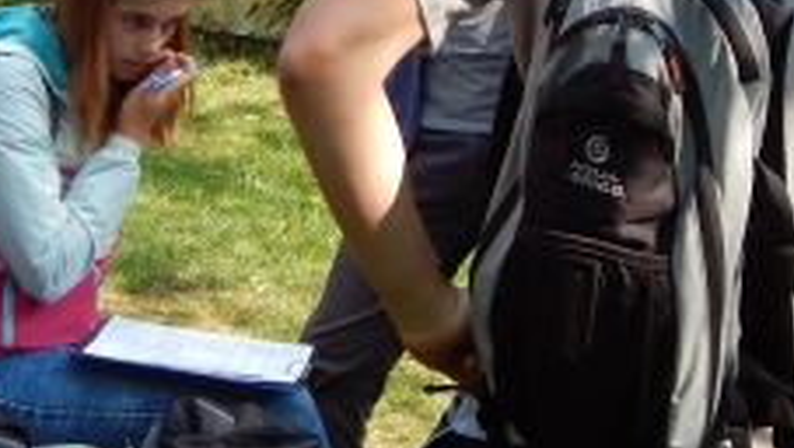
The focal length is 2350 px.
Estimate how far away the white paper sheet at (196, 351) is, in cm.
411.7
